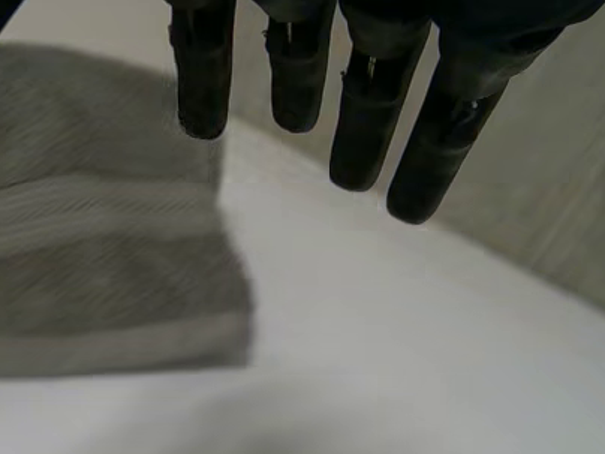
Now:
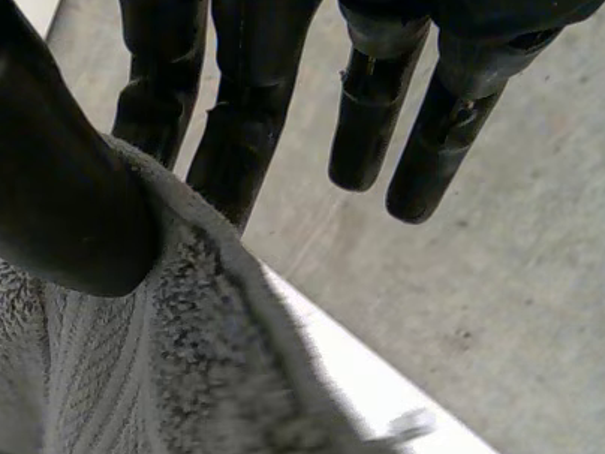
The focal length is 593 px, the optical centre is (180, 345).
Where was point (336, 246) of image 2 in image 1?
[600, 221]
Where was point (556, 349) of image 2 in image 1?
out of view
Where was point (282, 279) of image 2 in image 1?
[524, 271]
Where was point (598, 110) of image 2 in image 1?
out of view
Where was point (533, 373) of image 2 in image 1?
out of view
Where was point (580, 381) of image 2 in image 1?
out of view
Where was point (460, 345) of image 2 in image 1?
out of view
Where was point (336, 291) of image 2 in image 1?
out of view
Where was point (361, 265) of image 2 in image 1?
out of view
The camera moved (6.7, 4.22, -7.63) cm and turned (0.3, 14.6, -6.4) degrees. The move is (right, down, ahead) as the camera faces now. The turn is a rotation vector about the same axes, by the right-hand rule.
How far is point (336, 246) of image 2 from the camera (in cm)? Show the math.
In image 1: (600, 221)
Lens distortion: too large to triangulate
Depth ≈ 70.7 cm
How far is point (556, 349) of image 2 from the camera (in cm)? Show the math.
In image 1: out of view, so can't triangulate
Depth ≈ 58.2 cm
